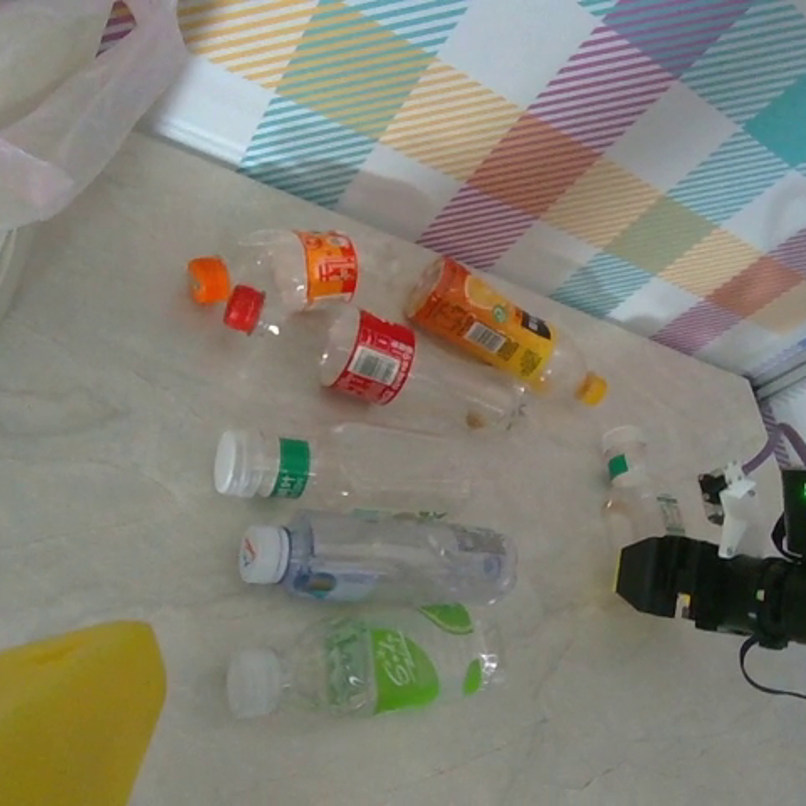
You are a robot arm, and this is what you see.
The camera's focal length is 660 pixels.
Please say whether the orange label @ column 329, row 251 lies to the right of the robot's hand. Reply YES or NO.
NO
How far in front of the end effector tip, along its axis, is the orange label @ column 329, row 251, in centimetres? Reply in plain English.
It's 41.3 cm.
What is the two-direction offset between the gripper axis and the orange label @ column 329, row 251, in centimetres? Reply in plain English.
Move the gripper 11.3 cm left and 3.7 cm down.
